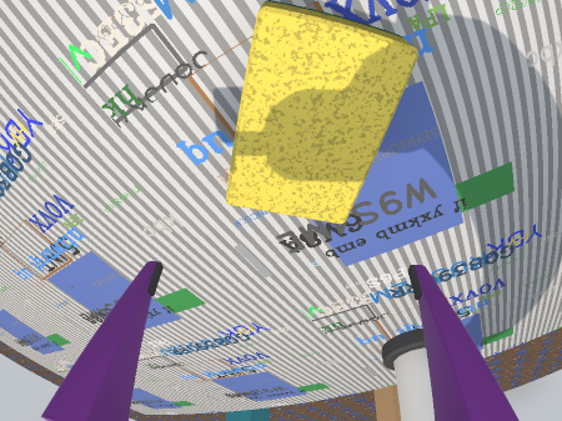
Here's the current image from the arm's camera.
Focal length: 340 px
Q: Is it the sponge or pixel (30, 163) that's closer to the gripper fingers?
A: the sponge
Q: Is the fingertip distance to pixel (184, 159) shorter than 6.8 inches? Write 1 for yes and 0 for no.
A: 1
